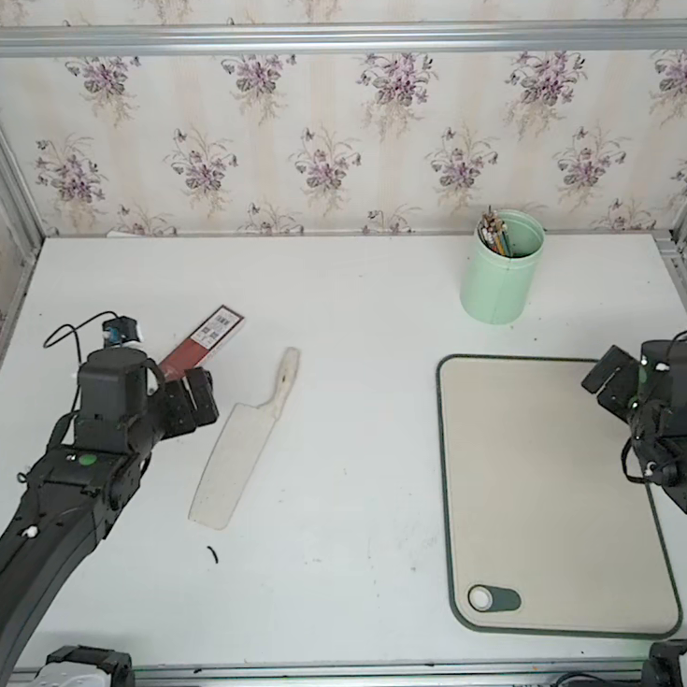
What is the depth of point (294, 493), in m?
0.926
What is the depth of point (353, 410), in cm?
99.9
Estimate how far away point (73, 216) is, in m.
1.239
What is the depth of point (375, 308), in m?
1.123
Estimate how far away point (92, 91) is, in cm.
106.0
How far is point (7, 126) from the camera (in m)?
1.100
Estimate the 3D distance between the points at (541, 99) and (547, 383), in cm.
44.6
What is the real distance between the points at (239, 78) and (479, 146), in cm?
40.9
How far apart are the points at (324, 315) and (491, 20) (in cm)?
50.9
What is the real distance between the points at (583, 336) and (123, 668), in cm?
80.2
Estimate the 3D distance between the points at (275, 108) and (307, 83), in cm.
6.8
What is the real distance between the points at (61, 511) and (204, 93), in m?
0.717
